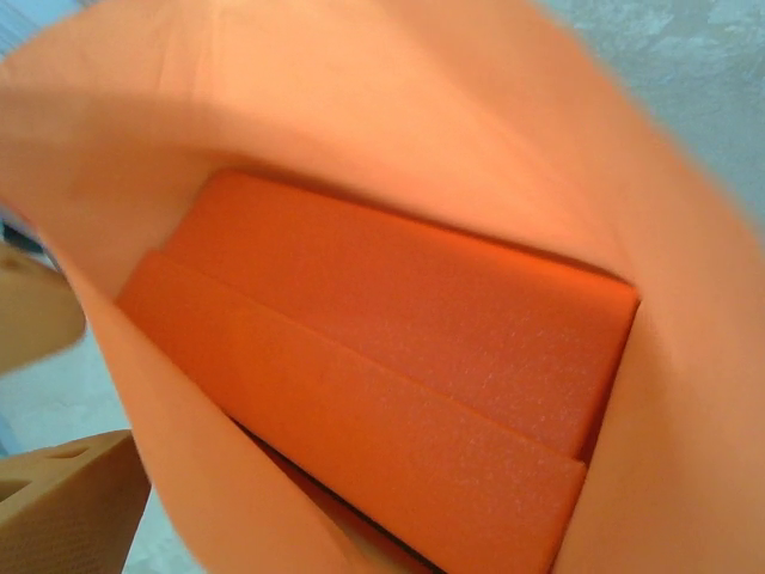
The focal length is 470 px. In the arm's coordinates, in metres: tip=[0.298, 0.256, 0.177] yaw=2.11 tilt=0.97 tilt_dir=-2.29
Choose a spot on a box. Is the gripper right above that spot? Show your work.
Box: at (395, 372)
Going straight down, the gripper lands at: (399, 457)
Offset right in the picture ≈ 0.000 m
Offset up in the picture ≈ 0.019 m
Picture right, in the arm's axes = (cos(yaw), sin(yaw)) = (cos(2.11), sin(2.11)) = (-0.513, 0.858)
Picture up, in the arm's axes = (-sin(yaw), cos(yaw)) = (-0.858, -0.513)
Move = offset right × picture right + offset up × picture up = 0.000 × (-0.513, 0.858) + 0.019 × (-0.858, -0.513) = (-0.016, -0.010) m
New position = tip + move = (0.298, 0.256) + (-0.016, -0.010) = (0.282, 0.246) m
Distance to move = √((-0.016)² + (-0.010)²) = 0.019 m
Lined up (within 0.02 m)? 0.019 < 0.02, so yes
